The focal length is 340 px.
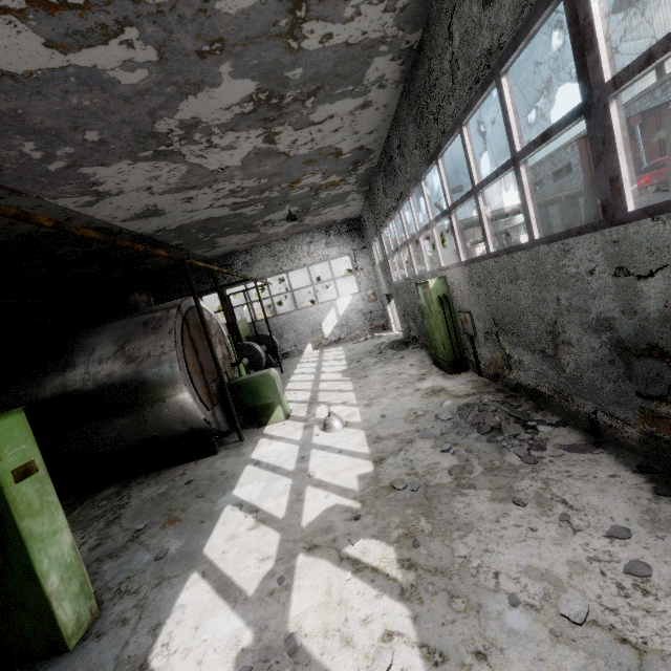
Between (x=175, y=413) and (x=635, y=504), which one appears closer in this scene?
(x=635, y=504)

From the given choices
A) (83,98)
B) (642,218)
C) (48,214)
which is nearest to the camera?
(642,218)

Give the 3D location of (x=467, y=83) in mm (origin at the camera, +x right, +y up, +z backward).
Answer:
(2033, 3896, -5184)

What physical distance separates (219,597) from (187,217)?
11795 millimetres

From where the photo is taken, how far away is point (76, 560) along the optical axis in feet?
12.1

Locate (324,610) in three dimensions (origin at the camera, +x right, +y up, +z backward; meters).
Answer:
(-0.10, -2.48, -3.03)

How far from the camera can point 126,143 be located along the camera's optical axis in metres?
6.93

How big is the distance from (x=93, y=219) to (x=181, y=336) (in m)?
5.79

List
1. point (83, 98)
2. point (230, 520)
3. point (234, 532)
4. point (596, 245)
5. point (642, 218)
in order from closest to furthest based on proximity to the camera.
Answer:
point (642, 218) → point (596, 245) → point (234, 532) → point (230, 520) → point (83, 98)

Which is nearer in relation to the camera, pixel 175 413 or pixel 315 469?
pixel 315 469

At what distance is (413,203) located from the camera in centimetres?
966

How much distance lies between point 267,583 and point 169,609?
1.09 metres

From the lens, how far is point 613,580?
8.53 ft

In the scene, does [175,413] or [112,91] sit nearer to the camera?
[112,91]

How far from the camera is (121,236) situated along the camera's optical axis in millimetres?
12102

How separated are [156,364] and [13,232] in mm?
6758

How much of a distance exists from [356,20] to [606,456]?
7.32 metres

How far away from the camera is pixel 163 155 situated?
7.75 meters

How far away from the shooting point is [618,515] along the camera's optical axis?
3160mm

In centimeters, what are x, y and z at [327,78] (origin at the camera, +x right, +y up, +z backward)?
(-16, 512, -667)

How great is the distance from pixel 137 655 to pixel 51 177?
8914 mm

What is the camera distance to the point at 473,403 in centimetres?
607

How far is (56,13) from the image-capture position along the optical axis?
408 centimetres
